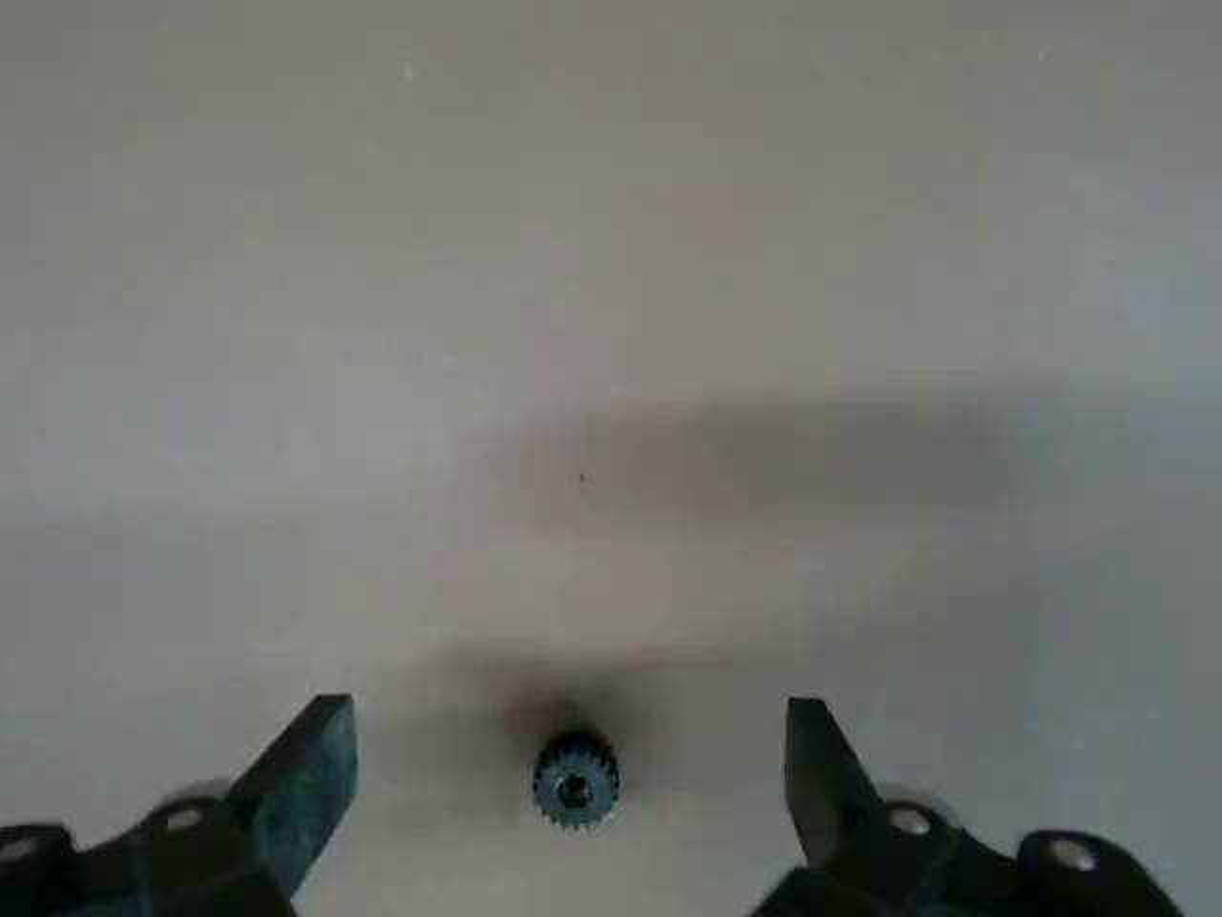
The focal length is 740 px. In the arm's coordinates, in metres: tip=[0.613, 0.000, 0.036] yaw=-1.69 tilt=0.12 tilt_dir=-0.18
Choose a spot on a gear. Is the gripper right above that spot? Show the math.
Gear: pixel (573, 780)
Spot straight below the gripper: (584, 662)
Gap right in the image ≈ -0.003 m
Gap up in the image ≈ -0.029 m
Image right, in the arm's axes = (cos(yaw), sin(yaw)) = (cos(-1.69), sin(-1.69)) = (-0.119, -0.993)
Image up, in the arm's axes = (-sin(yaw), cos(yaw)) = (0.993, -0.119)
Move = gap right × image right + gap up × image up = -0.003 × (-0.119, -0.993) + (-0.029) × (0.993, -0.119) = (-0.028, 0.006) m
New position = tip + move = (0.613, 0.000) + (-0.028, 0.006) = (0.585, 0.006) m
Distance to move = √((-0.028)² + 0.006²) = 0.029 m
Lined up (within 0.02 m)? 0.029 ≥ 0.02, so no
